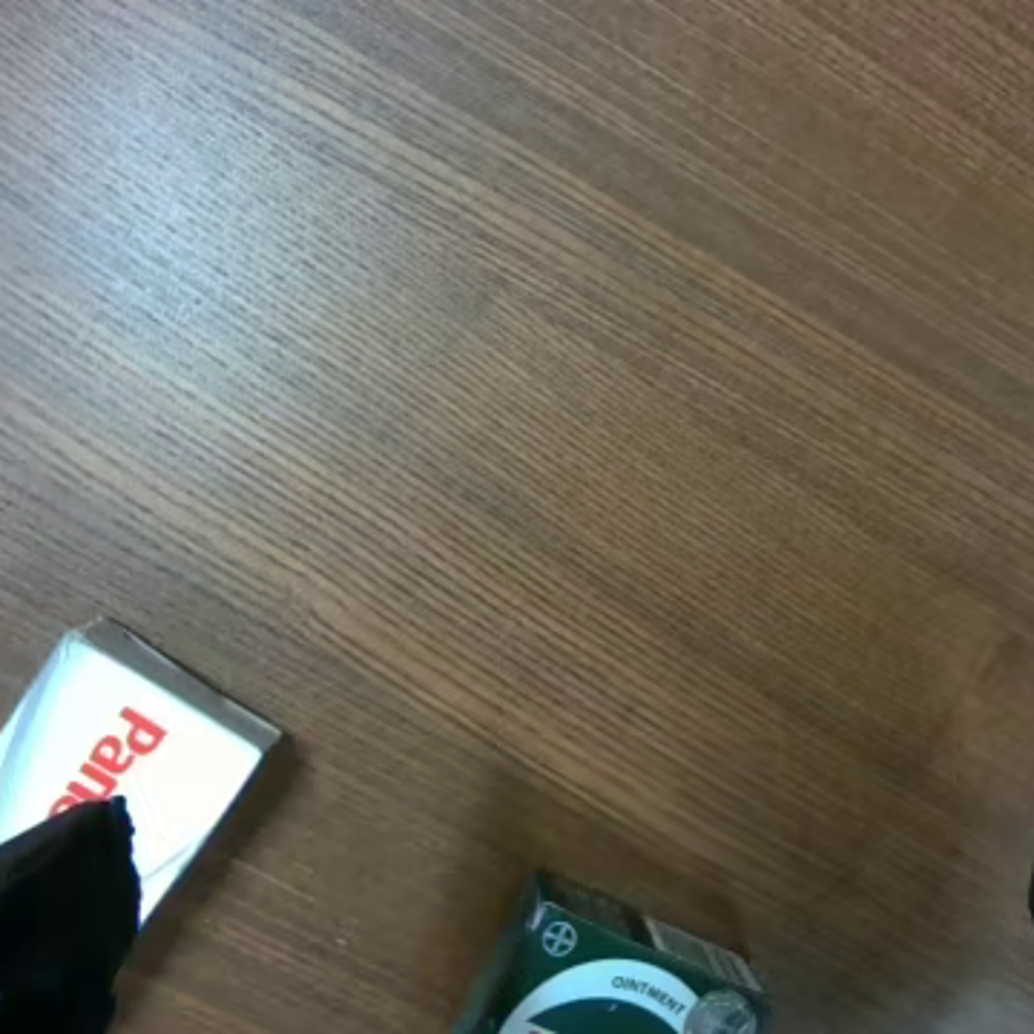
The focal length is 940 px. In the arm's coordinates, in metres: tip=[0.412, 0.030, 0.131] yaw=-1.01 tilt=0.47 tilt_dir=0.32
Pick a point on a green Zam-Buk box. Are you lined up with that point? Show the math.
Green Zam-Buk box: at (598, 972)
Spot straight below the gripper: (518, 654)
Gap right in the picture ≈ 0.018 m
Gap up in the picture ≈ -0.069 m
Picture right, in the arm's axes = (cos(yaw), sin(yaw)) = (cos(-1.01), sin(-1.01)) = (0.532, -0.847)
Picture up, in the arm's axes = (-sin(yaw), cos(yaw)) = (0.847, 0.532)
Move = gap right · picture right + gap up · picture up = 0.018 · (0.532, -0.847) + (-0.069) · (0.847, 0.532) = (-0.049, -0.052) m
Target = tip + move = (0.412, 0.030) + (-0.049, -0.052) = (0.363, -0.022) m
Distance to move = √((-0.049)² + (-0.052)²) = 0.071 m
Lined up (within 0.02 m)? 0.071 ≥ 0.02, so no
